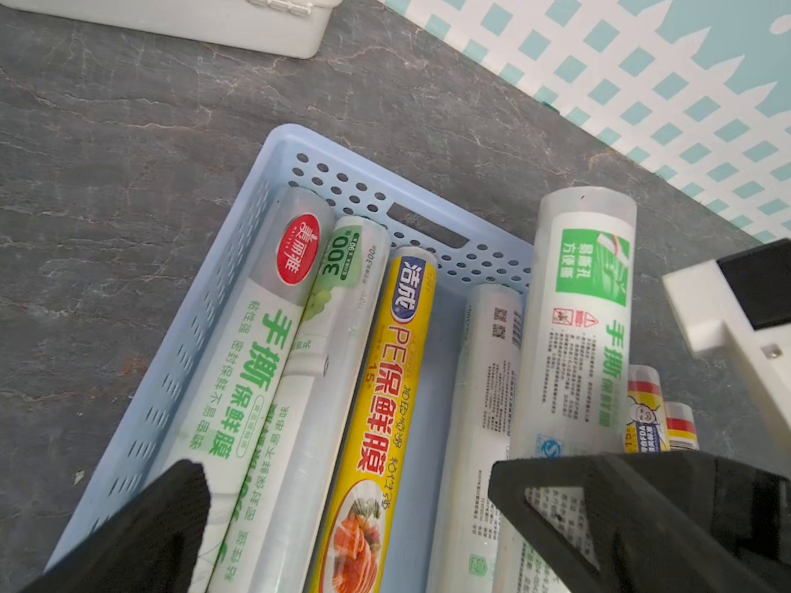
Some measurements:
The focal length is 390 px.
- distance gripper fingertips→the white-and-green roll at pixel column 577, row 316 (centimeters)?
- From the end effector fingertips to the white-and-green roll at pixel column 577, row 316 it is 12.1 cm.
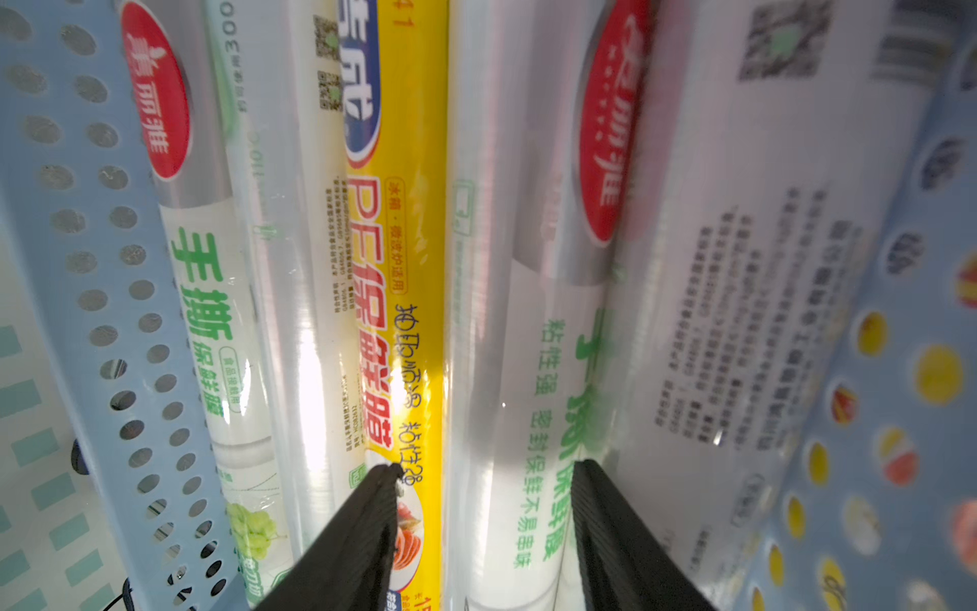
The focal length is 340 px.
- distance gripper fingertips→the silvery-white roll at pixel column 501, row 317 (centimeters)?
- From the end effector fingertips to the silvery-white roll at pixel column 501, row 317 it is 4.7 cm.
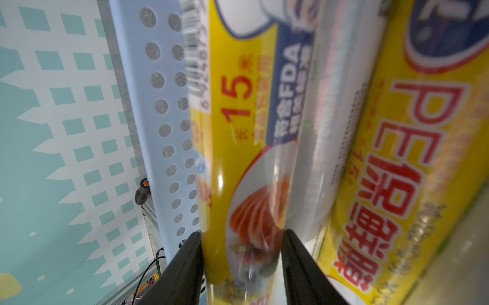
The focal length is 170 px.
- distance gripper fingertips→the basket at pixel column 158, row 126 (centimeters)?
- From the end effector fingertips to the basket at pixel column 158, row 126 it is 8.8 cm.
